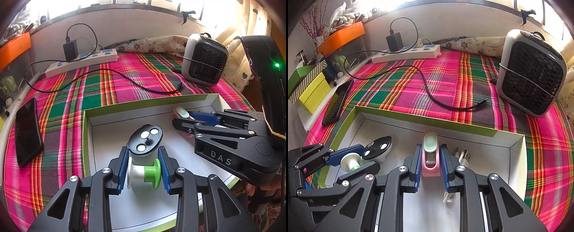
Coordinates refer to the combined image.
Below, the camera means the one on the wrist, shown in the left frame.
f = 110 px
The straight-line distance between the surface at (71, 123) and the small grey fan heater seen at (204, 59) is 31 cm.
The straight-line distance between the surface at (120, 122) and the white power strip seen at (82, 60) is 26 cm.
The straight-line distance between the surface at (83, 65) and the black round plug adapter seen at (145, 139) is 31 cm.
The straight-line distance between the surface at (178, 189) and the surface at (132, 198) is 6 cm.
